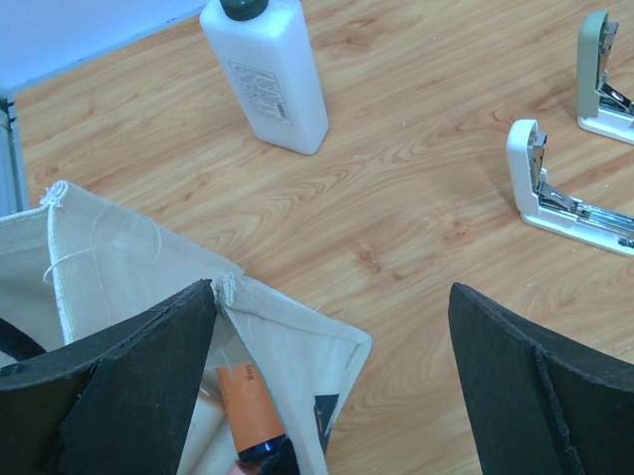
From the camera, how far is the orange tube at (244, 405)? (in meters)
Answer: 0.327 m.
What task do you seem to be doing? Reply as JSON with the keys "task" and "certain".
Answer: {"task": "putting items into or taking them out of a fabric bag", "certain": false}
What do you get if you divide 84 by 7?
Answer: 84 divided by 7 is 12.
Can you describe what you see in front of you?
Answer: I'm looking down at a wood-grain surface with an open, pale fabric bag holding a few items at the lower left. A white plastic container with a dark cap stands near the top, and two open staplers are at the right. The dark fingers of my gripper show at the bottom of the view.
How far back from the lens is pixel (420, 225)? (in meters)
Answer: 0.411 m.
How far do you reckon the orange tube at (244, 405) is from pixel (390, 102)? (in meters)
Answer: 0.343 m.
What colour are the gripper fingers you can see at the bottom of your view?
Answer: They are dark grey, almost black.
